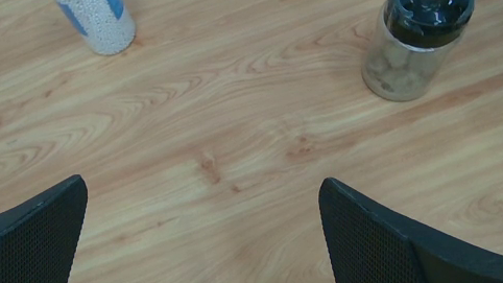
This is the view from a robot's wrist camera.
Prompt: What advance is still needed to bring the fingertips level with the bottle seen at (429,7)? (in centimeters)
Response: 17.0cm.

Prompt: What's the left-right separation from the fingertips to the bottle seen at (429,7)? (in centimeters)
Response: Right: 15.8cm.

